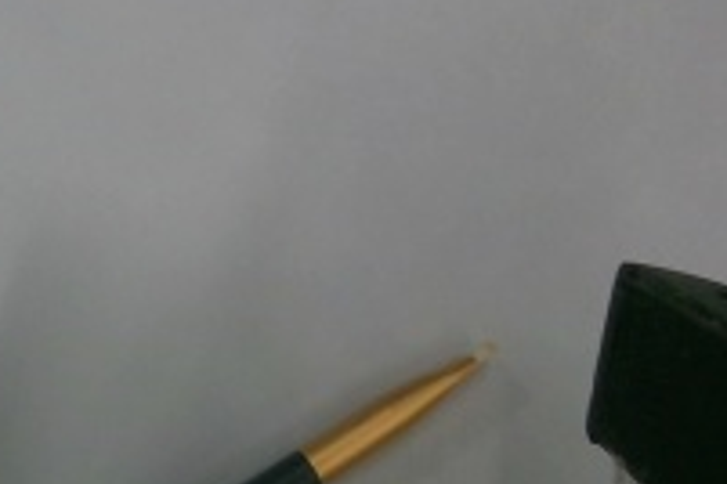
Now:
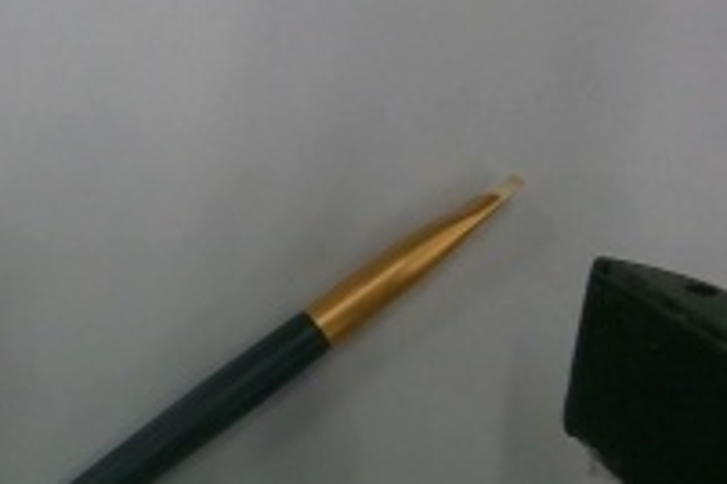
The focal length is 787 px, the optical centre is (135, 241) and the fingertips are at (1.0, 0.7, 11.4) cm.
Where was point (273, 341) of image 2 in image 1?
[270, 476]
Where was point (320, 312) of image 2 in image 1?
[313, 452]
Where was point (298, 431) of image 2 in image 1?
out of view
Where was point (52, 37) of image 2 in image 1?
[84, 184]
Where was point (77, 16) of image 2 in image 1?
[108, 168]
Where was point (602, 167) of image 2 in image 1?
[567, 341]
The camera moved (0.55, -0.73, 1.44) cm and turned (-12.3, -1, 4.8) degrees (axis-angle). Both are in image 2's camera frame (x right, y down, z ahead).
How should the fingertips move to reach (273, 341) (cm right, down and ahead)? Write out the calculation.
Same point in image 1: (270, 476)
Lens distortion: small
With the camera's turn undone = (270, 476) rotated by (12.3, 1, -4.8) degrees = (290, 289)
Shift in y = 289 - 341 = -52 px
Pixels from centre = 289 - 241 = 48 px
Depth = (focal length × move down - pixels from centre × move ahead) / shift = (787 × (-0.73) - 48 × 1.44) / (-52) = (-574.51 - 69.12) / (-52) = -643.63 / (-52) = 12.4 cm
Right of the camera = (x - centre x) × depth / focal length = (273 - 135) × 12.4 / 787 = 2.2 cm
Down from the camera = (y - centre y) × depth / focal length = (341 - 241) × 12.4 / 787 = 1.6 cm
From the fingertips = (right, down, depth) - fingertips = (2.2, 1.6, 12.4) - (1.0, 0.7, 11.4) = (1.2, 0.9, 1.0) cm
Would the fingertips close on that exact spot? maybe
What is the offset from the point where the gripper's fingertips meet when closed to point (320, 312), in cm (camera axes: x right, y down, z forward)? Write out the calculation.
Same point in image 1: (313, 452)
Lens distortion: small
With the camera's turn undone = (313, 452) rotated by (12.3, 1, -4.8) degrees = (331, 263)
Shift in y = 263 - 312 = -49 px
Pixels from centre = 263 - 241 = 22 px
Depth = (focal length × move down - pixels from centre × move ahead) / shift = (787 × (-0.73) - 22 × 1.44) / (-49) = (-574.51 - 31.68) / (-49) = -606.19 / (-49) = 12.4 cm
Right of the camera = (x - centre x) × depth / focal length = (320 - 135) × 12.4 / 787 = 2.9 cm
Down from the camera = (y - centre y) × depth / focal length = (312 - 241) × 12.4 / 787 = 1.1 cm
From the fingertips = (right, down, depth) - fingertips = (2.9, 1.1, 12.4) - (1.0, 0.7, 11.4) = (1.9, 0.4, 1.0) cm
Would the fingertips close on that exact spot? maybe
